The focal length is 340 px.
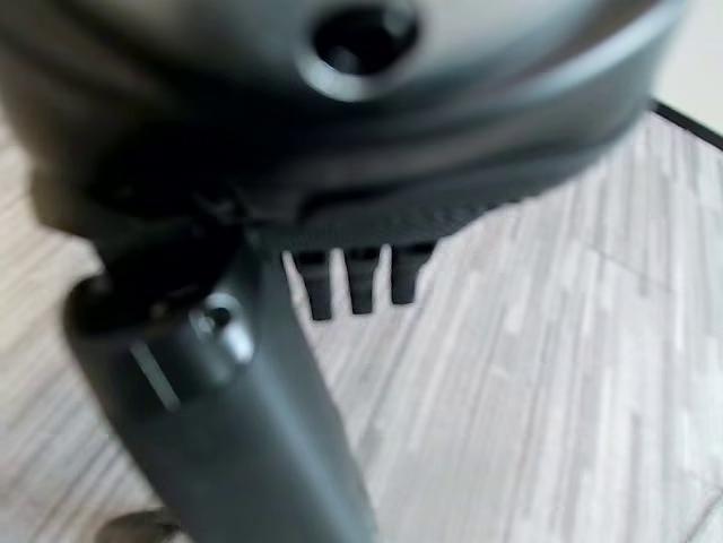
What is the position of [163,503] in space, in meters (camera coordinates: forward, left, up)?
(0.070, 0.041, -0.046)

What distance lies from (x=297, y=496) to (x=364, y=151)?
0.075m

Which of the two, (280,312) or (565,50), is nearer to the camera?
(565,50)

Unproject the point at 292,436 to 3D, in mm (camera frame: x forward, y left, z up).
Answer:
(73, 15, -33)

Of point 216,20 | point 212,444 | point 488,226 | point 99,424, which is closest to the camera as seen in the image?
point 216,20

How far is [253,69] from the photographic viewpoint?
0.140 feet

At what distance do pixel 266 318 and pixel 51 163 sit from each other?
4.2 cm

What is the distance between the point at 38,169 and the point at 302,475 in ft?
0.253

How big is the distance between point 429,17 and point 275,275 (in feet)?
0.172

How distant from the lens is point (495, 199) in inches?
2.43

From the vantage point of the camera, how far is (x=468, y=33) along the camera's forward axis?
43mm

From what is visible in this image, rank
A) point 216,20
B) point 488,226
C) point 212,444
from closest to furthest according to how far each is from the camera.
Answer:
point 216,20 → point 212,444 → point 488,226

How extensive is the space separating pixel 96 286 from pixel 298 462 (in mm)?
53

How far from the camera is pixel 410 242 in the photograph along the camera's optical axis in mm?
76

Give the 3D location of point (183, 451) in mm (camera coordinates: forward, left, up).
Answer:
(62, 32, -31)

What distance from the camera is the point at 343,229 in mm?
66

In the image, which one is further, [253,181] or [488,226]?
[488,226]

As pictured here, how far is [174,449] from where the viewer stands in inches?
2.43

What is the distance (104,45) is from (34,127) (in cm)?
2.0

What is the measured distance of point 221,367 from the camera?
0.191 feet

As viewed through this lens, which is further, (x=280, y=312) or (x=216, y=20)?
(x=280, y=312)

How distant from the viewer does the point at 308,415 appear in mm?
79

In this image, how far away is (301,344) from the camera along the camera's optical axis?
0.082 metres
